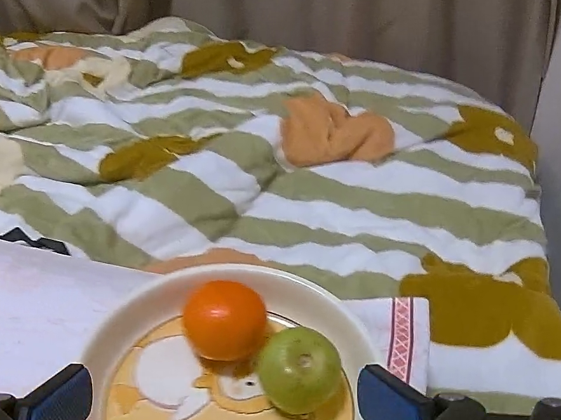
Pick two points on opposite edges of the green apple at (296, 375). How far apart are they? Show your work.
Physical size ≈ 5.0 cm
Endpoints: (267, 399), (333, 345)
Size in pixels = √((333 − 267)² + (399 − 345)²) = 85 px
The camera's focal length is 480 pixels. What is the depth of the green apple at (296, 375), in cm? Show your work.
Distance from the camera = focal length × physical size ÷ size in pixels = 480 × 5.0 ÷ 85 = 28.2 cm
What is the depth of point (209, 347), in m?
0.300
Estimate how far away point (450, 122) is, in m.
0.864
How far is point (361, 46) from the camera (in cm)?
122.7
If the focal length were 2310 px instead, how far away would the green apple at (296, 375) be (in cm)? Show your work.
Distance from the camera = focal length × physical size ÷ size in pixels = 2310 × 5.0 ÷ 85 = 135.9 cm
